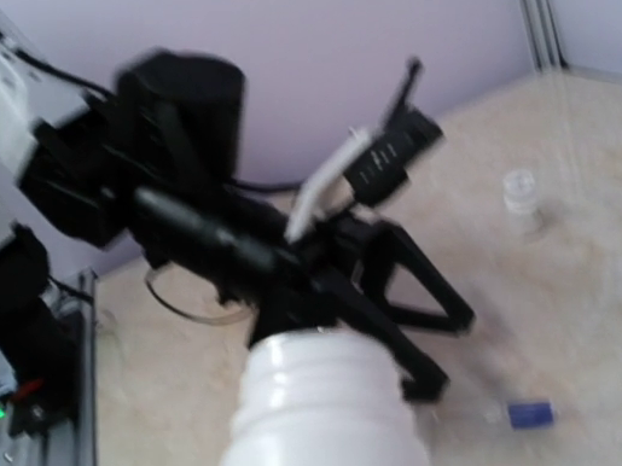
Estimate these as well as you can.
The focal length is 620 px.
The camera depth at the spot at pixel 255,70 is 77.4 cm.
The spot at pixel 382,87 is at a depth of 84.0 cm.
For the spot at pixel 544,33 versus the spot at pixel 34,83, closer to the camera is the spot at pixel 34,83.
Straight-line distance, the spot at pixel 544,33 to the spot at pixel 192,18: 52.3 cm.
The image puts the spot at pixel 476,137 at a depth of 72.7 cm.
The z-distance from the camera to the spot at pixel 28,21 is 66.2 cm.
